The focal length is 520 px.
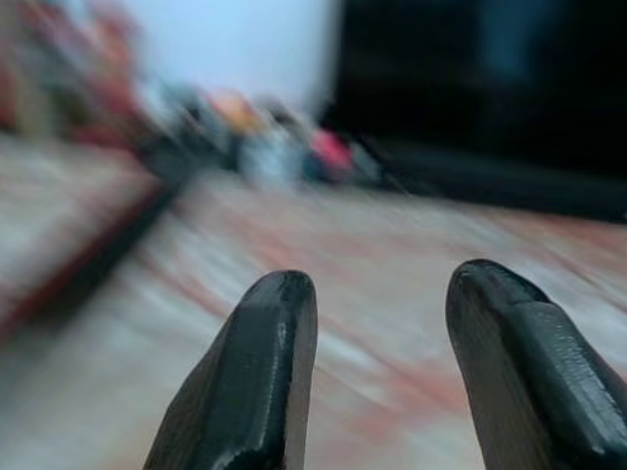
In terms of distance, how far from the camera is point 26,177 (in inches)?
30.73

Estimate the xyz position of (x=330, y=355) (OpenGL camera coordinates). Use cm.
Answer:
(1.5, -10.5, -44.4)

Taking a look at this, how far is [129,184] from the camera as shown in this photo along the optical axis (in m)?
0.798

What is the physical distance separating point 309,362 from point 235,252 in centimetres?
49.7

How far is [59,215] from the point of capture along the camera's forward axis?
0.642 meters

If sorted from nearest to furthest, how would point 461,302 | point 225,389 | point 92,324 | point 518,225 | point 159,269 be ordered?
point 225,389, point 461,302, point 92,324, point 159,269, point 518,225

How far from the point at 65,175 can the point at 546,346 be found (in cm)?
85.0

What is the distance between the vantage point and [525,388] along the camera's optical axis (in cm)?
6.2

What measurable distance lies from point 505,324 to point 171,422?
0.154ft

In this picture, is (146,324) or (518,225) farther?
(518,225)

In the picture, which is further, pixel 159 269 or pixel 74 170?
pixel 74 170

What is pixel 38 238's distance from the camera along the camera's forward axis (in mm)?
577

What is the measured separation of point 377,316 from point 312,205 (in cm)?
31.5

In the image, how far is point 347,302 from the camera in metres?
0.512

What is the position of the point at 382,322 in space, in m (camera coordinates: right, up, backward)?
(0.067, -0.084, -0.491)

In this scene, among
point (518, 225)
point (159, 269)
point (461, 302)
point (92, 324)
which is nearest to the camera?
point (461, 302)

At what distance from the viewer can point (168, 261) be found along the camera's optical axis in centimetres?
55.2

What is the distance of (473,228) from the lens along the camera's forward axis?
76.8 cm

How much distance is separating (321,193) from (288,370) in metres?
0.771

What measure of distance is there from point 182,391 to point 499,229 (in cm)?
76.9

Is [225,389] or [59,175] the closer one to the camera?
[225,389]

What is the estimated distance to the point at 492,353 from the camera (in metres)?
0.075

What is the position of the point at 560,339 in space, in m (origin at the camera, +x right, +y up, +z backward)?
(0.033, -0.014, -0.066)
